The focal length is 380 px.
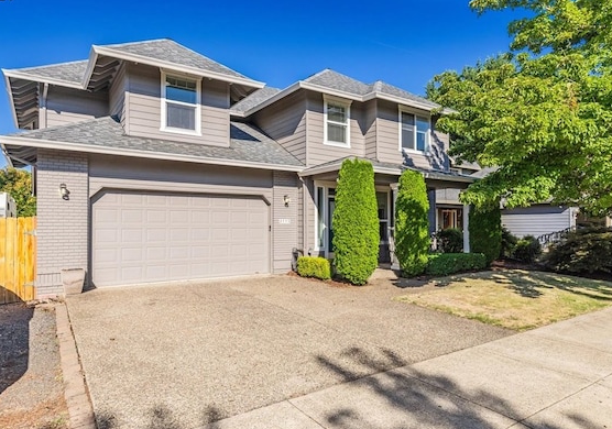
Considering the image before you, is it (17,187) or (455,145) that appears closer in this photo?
(455,145)

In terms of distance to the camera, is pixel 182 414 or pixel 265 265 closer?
pixel 182 414

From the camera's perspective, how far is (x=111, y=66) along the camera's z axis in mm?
9940

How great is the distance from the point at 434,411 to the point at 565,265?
11060mm

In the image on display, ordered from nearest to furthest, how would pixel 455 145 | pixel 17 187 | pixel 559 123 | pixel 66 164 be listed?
pixel 559 123 → pixel 66 164 → pixel 455 145 → pixel 17 187

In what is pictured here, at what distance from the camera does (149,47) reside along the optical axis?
33.0 ft

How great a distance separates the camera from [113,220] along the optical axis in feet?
29.5

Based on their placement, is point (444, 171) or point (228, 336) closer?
point (228, 336)

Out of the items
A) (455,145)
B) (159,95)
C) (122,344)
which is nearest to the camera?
(122,344)

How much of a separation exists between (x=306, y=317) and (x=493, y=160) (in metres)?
4.98

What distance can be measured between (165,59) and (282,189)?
4.57 meters

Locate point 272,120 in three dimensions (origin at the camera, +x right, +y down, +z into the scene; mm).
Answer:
(-1184, -3332, 13431)

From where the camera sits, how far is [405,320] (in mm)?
6291

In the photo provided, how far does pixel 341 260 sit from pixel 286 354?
200 inches

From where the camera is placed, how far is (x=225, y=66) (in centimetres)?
1100

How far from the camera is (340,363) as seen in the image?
4392mm

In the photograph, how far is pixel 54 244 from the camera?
26.8 feet

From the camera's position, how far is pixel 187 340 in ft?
17.3

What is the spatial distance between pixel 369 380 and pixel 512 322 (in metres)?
3.49

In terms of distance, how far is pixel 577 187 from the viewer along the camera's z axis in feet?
25.4

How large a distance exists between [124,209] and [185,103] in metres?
3.29

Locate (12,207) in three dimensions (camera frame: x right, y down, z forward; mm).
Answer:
(-12784, -319, 16895)

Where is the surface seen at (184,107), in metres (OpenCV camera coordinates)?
(-3.29, -2.91, 10.33)
